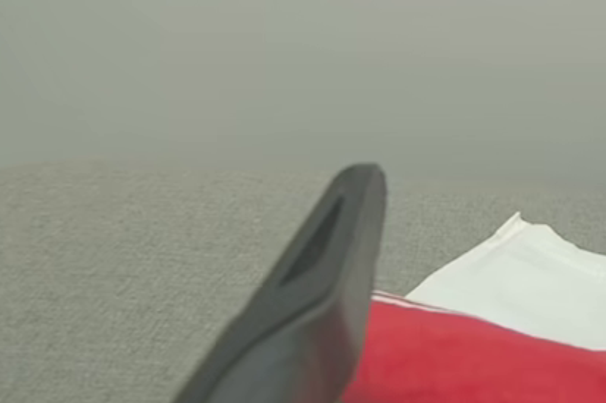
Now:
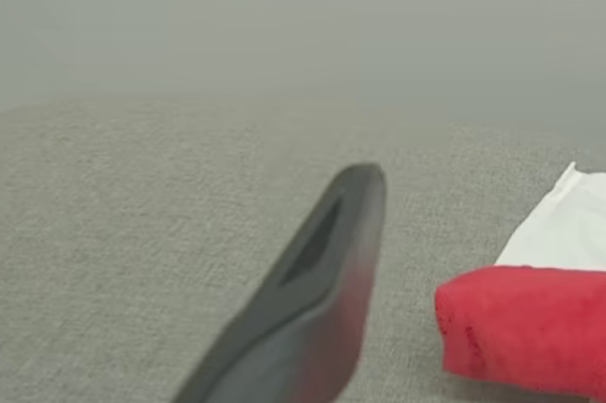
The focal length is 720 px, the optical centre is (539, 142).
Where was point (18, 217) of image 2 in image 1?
out of view
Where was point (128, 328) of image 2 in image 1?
[77, 383]
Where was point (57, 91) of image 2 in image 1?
[11, 154]
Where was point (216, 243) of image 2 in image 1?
[162, 300]
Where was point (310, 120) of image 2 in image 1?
[256, 180]
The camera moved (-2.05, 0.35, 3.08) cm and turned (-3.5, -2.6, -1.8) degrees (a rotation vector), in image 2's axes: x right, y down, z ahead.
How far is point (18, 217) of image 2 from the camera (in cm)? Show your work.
Match in image 1: out of view, so can't triangulate
Depth ≈ 31.2 cm
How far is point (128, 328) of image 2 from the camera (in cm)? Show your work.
Match in image 1: (77, 383)
Lens distortion: too large to triangulate
Depth ≈ 25.3 cm
